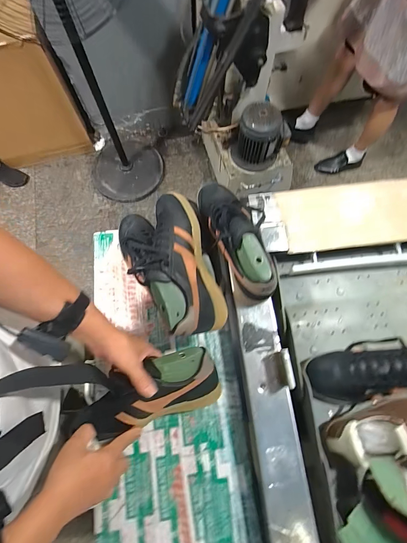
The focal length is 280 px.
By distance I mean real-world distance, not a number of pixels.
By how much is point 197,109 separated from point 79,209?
33.38 inches

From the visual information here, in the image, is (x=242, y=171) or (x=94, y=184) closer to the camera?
(x=242, y=171)

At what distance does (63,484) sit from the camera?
377mm

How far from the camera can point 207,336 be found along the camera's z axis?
65.6cm

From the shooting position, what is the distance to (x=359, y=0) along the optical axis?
1.05m

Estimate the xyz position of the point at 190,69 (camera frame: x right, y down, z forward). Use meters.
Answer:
(-0.049, -0.760, 1.064)

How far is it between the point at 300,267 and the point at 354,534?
18.41 inches

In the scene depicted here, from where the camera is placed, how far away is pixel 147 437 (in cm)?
59.0

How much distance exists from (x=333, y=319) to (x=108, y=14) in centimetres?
107.0

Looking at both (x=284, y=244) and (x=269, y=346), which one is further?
(x=284, y=244)

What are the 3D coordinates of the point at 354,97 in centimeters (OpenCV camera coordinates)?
(82.7, -95.2, 154.5)

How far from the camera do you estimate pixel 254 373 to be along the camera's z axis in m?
0.56

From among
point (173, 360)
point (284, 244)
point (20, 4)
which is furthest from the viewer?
point (20, 4)

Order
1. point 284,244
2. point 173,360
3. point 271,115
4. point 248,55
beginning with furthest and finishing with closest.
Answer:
point 271,115 > point 248,55 > point 284,244 > point 173,360

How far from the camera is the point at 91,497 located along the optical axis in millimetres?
416

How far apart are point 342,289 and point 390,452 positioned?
0.33 m

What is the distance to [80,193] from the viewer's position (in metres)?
1.57

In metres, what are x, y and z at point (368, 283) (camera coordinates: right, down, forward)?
(0.397, 0.028, 0.677)

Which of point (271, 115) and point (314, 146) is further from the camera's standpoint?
point (314, 146)

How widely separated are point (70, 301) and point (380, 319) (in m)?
0.65

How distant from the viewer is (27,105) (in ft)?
4.29

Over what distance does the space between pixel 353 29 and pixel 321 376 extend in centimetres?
132.1

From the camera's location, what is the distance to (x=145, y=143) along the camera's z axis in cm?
163.1
